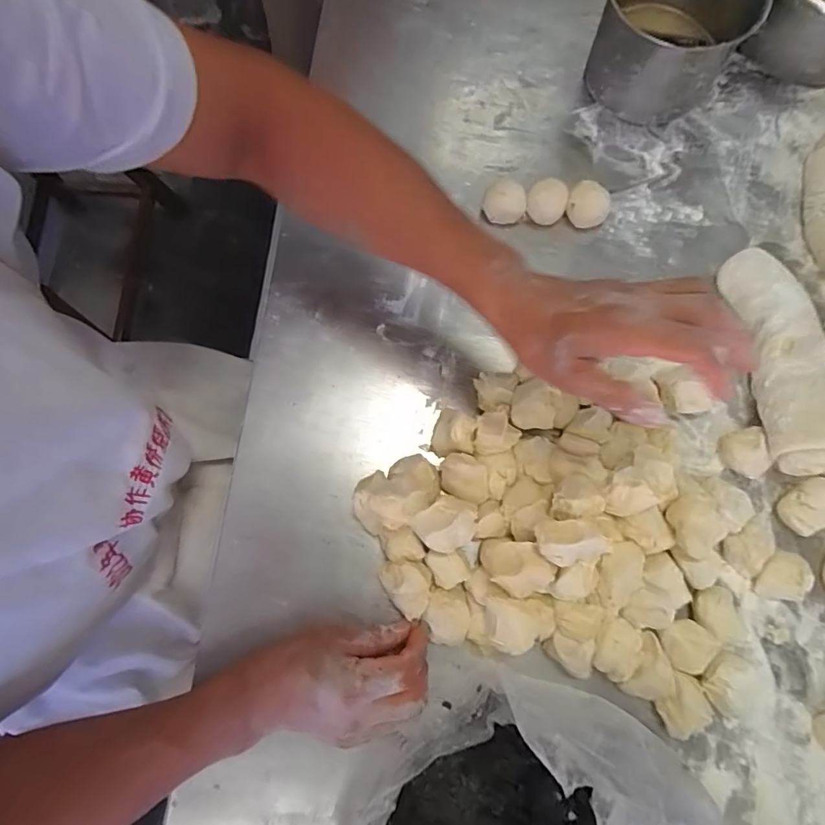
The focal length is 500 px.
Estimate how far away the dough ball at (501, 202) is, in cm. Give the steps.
Endpoints: (503, 179), (503, 226)
Physical span ≈ 5.0 cm
Apparent span = 226 - 179 = 47 px
Depth = focal length * physical span / apparent span = 500 * 5.0 / 47 = 53.2 cm
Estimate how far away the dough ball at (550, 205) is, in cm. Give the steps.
Endpoints: (547, 178), (547, 226)
Physical span ≈ 5.2 cm
Apparent span = 226 - 178 = 48 px
Depth = focal length * physical span / apparent span = 500 * 5.2 / 48 = 54.2 cm
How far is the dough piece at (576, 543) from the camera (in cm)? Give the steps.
Endpoints: (536, 542), (608, 542)
Physical span ≈ 5.8 cm
Apparent span = 608 - 536 = 72 px
Depth = focal length * physical span / apparent span = 500 * 5.8 / 72 = 40.3 cm
